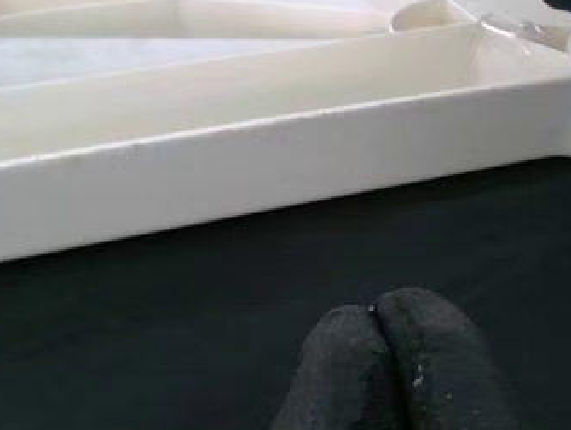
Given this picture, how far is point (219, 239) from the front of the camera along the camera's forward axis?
193 millimetres

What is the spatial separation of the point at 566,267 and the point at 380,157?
59 mm

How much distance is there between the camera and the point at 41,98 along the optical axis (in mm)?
192

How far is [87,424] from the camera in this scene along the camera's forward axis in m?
0.150

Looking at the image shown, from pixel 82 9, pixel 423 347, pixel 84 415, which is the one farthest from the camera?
pixel 82 9

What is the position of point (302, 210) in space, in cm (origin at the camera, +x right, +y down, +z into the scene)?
(0.5, -0.1, 20.1)

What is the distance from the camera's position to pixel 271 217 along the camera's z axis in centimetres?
19.9

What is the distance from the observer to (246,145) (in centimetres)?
17.7

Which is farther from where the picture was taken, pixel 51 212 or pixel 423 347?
pixel 51 212

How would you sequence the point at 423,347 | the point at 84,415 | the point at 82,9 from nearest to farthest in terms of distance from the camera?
the point at 423,347, the point at 84,415, the point at 82,9

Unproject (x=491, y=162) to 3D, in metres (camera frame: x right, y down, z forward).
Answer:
(0.063, -0.016, 0.206)

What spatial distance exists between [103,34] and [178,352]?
4.59 inches

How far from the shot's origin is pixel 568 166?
21.7 centimetres

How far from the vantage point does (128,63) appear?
0.207 metres

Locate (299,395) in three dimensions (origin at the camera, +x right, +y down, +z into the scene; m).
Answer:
(0.001, 0.019, 0.072)

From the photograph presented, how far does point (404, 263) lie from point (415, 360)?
114mm

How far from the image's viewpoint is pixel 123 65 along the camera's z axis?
8.11 inches

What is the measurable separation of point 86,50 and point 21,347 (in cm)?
8.9

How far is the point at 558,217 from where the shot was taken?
7.79 inches

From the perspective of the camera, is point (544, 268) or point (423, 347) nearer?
point (423, 347)

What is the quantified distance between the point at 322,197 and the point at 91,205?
62 mm

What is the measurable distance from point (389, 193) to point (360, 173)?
18mm
